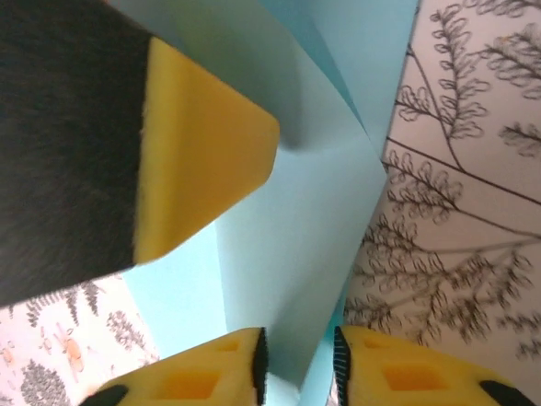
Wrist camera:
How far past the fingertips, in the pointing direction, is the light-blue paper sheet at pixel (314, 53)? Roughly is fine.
Approximately 1 in
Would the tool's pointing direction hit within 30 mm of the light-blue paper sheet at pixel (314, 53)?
No
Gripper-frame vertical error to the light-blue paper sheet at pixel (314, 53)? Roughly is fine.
Up 3 in
